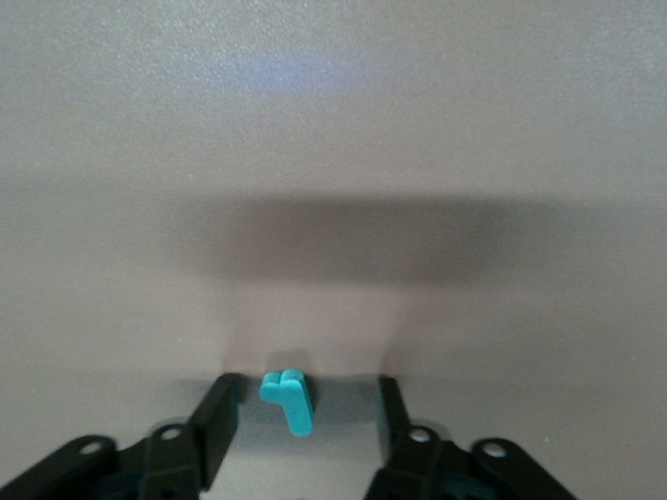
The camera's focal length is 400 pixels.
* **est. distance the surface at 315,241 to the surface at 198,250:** 4.1cm
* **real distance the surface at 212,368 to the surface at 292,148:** 8.7cm
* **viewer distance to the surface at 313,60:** 12.4cm
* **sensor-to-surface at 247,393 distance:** 15.6cm
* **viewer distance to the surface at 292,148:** 13.1cm
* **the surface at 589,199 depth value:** 13.6cm
